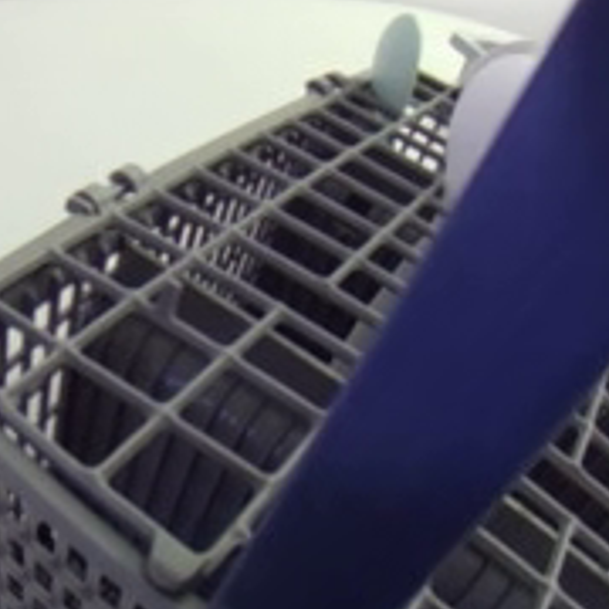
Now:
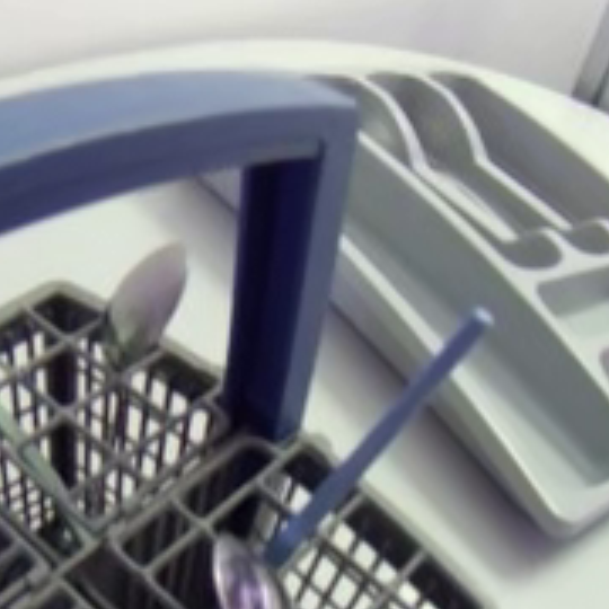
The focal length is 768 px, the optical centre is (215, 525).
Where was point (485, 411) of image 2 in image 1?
out of view
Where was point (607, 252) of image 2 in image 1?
out of view
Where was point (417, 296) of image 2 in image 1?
out of view
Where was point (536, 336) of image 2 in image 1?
out of view
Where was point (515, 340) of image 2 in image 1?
out of view
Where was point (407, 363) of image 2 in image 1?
out of view
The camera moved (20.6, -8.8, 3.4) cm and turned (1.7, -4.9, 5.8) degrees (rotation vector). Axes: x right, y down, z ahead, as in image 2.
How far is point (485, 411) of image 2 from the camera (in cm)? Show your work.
Same point in image 1: out of view, so can't triangulate
Depth by eye ≈ 31.2 cm
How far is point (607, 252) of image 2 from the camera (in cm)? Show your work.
Same point in image 1: out of view, so can't triangulate
Depth by eye ≈ 42.1 cm
